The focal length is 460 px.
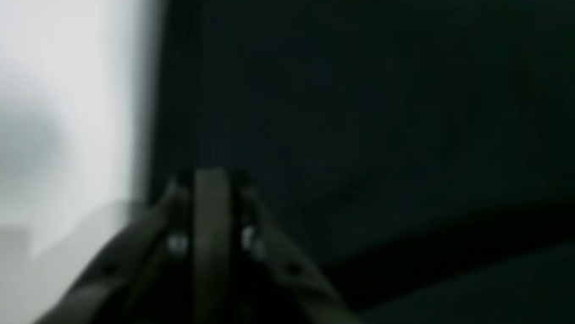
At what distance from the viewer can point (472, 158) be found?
0.21 metres

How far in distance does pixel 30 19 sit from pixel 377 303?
0.17 m

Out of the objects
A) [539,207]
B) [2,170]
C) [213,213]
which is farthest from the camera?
[539,207]

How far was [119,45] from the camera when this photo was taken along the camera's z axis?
165 millimetres

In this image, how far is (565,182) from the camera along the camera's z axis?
21.6 centimetres

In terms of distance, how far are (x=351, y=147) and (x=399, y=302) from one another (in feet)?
0.21

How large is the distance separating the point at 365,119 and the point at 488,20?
60 millimetres

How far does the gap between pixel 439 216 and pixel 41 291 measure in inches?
6.30

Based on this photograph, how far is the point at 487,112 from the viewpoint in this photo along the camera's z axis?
206 mm

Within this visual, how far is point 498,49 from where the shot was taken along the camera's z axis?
0.667ft

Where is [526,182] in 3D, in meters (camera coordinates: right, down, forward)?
(0.098, 0.010, 0.212)

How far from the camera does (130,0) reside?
0.17 meters

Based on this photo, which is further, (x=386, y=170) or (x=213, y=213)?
(x=386, y=170)

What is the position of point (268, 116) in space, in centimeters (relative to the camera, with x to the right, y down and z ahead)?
(-0.8, -1.7, 18.3)

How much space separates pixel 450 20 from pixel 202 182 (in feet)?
0.43

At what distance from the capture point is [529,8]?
0.668ft

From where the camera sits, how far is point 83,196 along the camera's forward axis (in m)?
0.16

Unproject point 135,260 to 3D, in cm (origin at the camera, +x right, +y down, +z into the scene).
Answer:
(-2.9, 1.9, 8.2)

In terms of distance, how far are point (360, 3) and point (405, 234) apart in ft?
0.29

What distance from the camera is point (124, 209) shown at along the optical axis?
0.17 metres

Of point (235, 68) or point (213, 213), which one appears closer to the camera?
point (213, 213)

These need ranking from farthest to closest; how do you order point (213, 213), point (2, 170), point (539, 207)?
point (539, 207) → point (2, 170) → point (213, 213)
